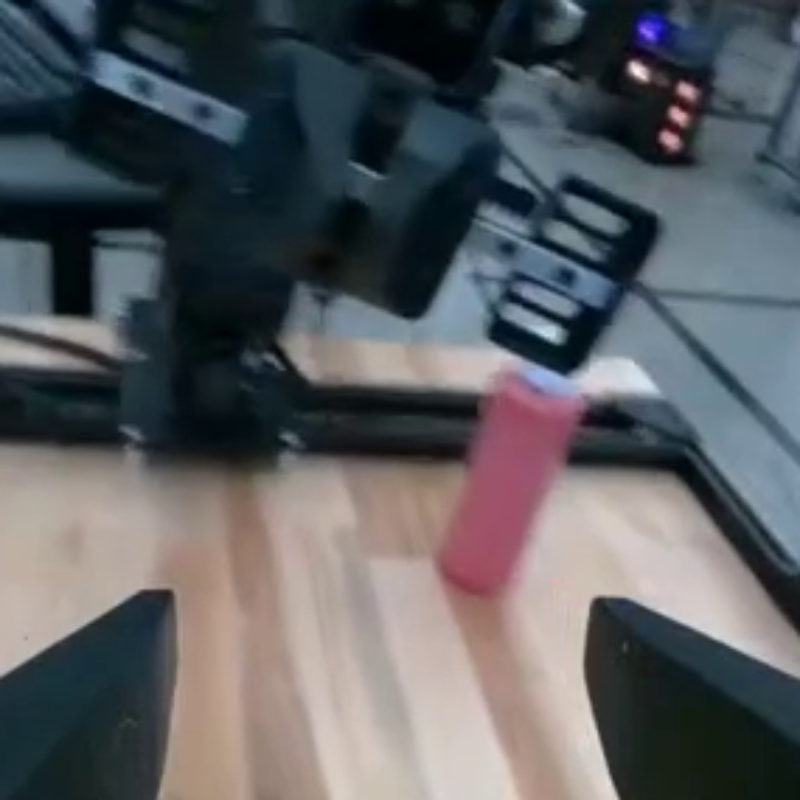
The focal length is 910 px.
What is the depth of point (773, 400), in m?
2.821
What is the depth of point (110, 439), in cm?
62.5
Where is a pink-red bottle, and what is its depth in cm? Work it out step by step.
Location: (515, 478)
Opposite edges: (467, 467), (546, 495)
Apparent size = √((546 - 467)² + (495 - 467)²) = 84 px
Actual size ≈ 4.8 cm
Depth = focal length · actual size / apparent size = 910 · 4.8 / 84 = 52.0 cm
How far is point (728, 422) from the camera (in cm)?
268.0
